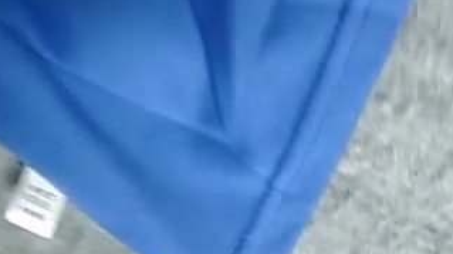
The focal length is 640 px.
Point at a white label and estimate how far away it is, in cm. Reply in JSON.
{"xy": [34, 205], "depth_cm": 20.5}
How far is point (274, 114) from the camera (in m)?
0.20
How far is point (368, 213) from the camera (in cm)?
21.2
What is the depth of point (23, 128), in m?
0.19
